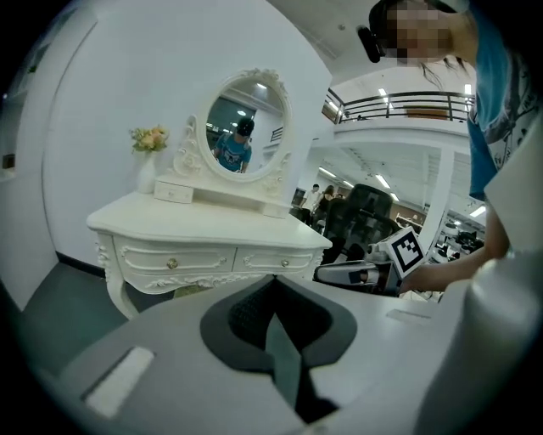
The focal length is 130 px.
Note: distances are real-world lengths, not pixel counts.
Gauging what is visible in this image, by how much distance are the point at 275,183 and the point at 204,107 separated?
0.584 metres

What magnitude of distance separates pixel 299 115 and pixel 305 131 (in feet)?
0.367

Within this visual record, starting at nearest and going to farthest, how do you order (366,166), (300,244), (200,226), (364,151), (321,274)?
1. (321,274)
2. (200,226)
3. (300,244)
4. (364,151)
5. (366,166)

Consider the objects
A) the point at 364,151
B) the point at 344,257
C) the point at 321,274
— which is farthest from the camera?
the point at 364,151

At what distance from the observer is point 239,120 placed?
0.603 meters

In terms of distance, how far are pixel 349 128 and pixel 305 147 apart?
7.891ft

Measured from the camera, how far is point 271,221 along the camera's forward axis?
683 millimetres

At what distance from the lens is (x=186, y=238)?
1.005 feet

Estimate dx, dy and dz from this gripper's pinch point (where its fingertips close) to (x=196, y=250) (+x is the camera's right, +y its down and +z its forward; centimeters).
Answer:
(-23.5, 5.0, 22.9)

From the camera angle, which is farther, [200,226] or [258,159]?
[258,159]

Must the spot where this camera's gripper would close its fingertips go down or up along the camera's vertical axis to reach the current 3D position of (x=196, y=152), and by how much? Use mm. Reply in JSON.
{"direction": "up", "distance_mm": 366}

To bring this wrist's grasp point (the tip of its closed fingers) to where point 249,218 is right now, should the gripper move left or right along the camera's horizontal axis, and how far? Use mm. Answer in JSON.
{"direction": "left", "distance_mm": 120}

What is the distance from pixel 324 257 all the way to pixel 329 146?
122.79 inches

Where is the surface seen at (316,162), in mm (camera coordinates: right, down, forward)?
(1400, -1723, 3902)

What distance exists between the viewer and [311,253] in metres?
0.570

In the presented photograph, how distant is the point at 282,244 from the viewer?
1.548ft

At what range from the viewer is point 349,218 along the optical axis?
0.800 m

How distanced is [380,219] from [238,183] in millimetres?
893

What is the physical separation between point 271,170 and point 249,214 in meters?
0.306

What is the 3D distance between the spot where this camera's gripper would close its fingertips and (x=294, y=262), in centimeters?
45.8

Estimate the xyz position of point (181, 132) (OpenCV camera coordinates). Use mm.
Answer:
(-448, -406, 479)

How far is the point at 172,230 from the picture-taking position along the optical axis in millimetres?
306

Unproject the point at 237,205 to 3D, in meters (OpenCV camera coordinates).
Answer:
(-0.196, -0.056, 0.680)

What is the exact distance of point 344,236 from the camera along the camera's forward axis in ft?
2.757

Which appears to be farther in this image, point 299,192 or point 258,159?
point 299,192

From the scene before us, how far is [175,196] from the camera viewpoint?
466 millimetres

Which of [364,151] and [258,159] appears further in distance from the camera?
[364,151]
